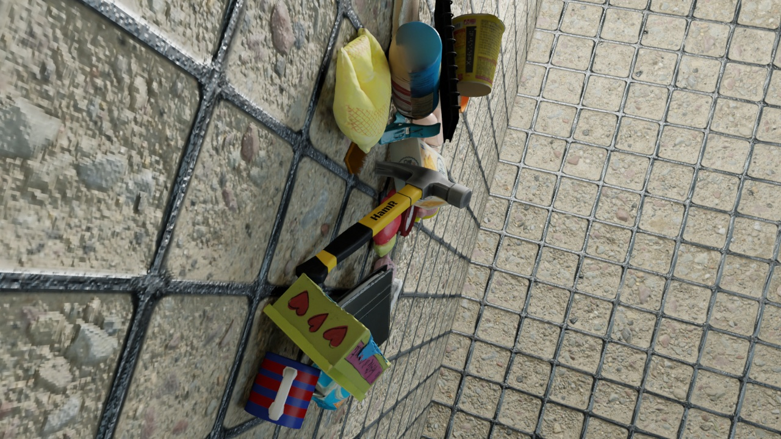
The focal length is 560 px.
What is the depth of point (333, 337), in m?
0.723
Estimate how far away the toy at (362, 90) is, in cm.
74.2
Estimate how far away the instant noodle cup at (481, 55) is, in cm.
94.0
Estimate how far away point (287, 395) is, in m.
0.657
